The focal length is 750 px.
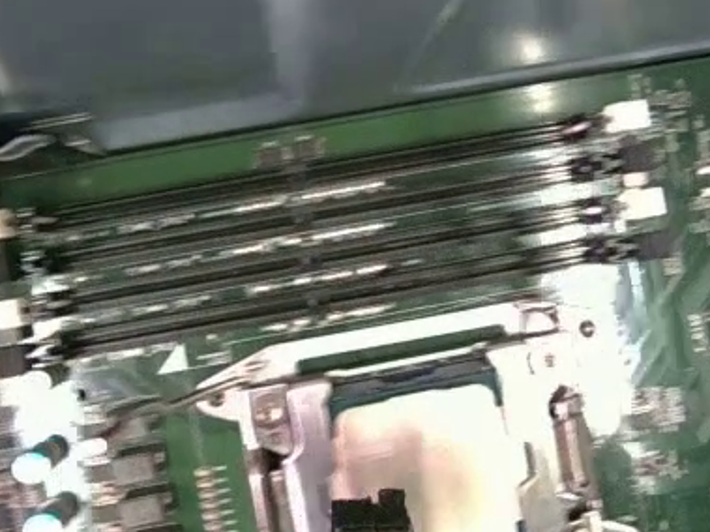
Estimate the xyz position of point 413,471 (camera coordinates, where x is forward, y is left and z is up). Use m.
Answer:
(0.180, -0.014, -0.049)

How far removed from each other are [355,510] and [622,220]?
9.2 centimetres

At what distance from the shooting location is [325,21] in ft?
0.367

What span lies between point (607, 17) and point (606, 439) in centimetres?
10.6

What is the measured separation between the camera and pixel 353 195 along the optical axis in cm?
18.3

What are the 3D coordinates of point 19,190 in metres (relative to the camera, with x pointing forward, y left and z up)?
(0.178, 0.082, 0.019)

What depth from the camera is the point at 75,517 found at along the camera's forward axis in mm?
182

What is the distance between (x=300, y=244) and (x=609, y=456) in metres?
0.095

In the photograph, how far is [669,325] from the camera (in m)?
0.193

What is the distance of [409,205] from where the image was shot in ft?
0.604

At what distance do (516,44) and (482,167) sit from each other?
4.1 centimetres

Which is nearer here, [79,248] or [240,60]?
[240,60]

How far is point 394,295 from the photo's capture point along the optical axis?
185mm

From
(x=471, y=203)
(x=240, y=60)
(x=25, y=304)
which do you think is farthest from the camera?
(x=471, y=203)

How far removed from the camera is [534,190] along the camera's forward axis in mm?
186

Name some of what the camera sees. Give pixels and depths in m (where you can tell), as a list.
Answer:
- thin lever wire (186, 394)
- cpu cover (561, 443): 0.185 m

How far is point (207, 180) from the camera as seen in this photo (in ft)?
0.592

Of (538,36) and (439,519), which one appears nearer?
(538,36)
